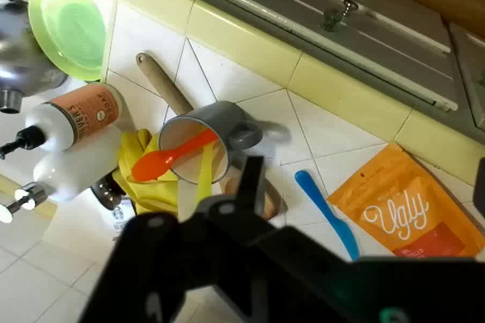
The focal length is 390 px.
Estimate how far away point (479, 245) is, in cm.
49.2
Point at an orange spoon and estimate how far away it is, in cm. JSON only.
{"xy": [152, 166], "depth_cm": 48.7}
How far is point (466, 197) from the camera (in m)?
0.505
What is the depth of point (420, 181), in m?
0.502
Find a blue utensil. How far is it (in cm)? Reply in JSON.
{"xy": [302, 177], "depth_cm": 56.4}
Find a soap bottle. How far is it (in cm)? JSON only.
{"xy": [64, 120], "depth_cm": 51.6}
